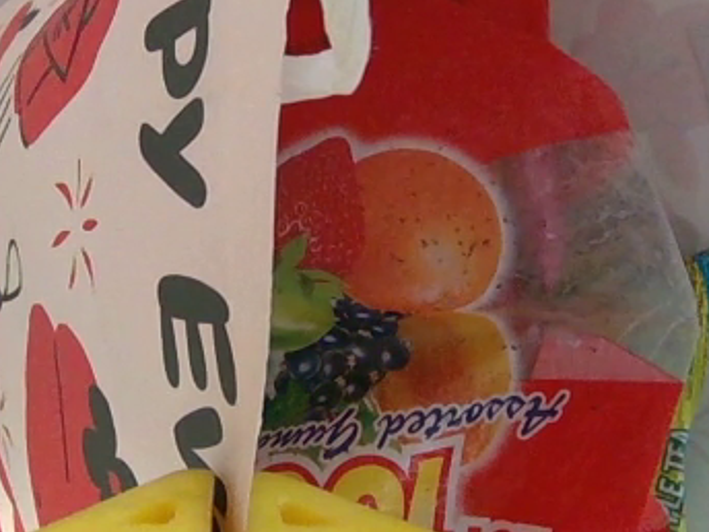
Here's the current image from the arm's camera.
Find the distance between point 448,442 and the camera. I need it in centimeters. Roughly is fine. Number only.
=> 17
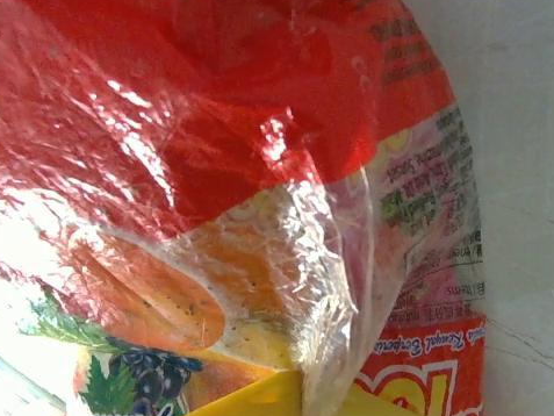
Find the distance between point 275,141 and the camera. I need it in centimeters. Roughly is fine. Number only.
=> 7
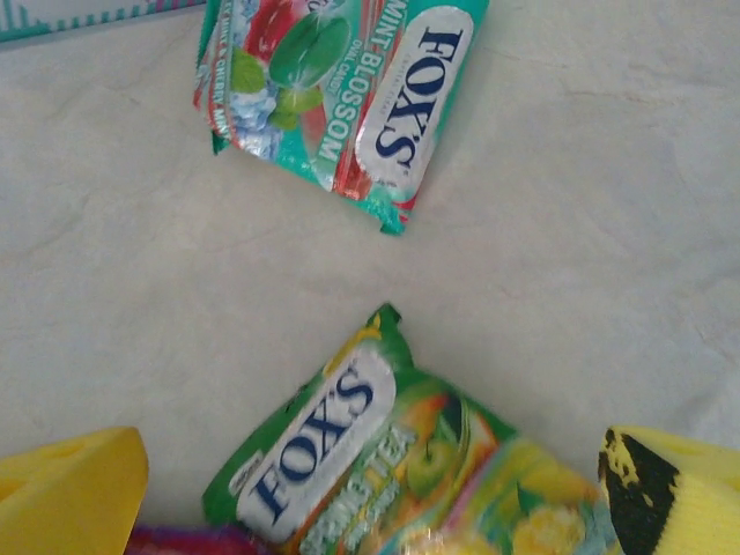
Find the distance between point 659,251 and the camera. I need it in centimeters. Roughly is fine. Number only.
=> 21
